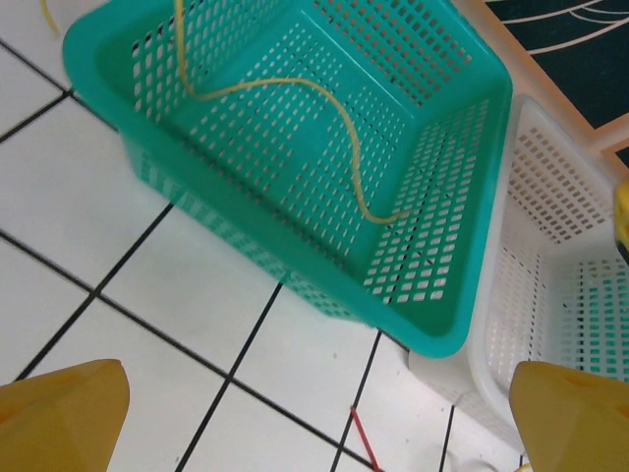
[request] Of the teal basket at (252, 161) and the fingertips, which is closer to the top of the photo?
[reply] The teal basket at (252, 161).
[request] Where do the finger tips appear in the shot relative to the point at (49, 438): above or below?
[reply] Above.
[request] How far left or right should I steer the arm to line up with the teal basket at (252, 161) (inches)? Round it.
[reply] 2 inches left.
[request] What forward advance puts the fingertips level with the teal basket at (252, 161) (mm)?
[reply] Approximately 245 millimeters.
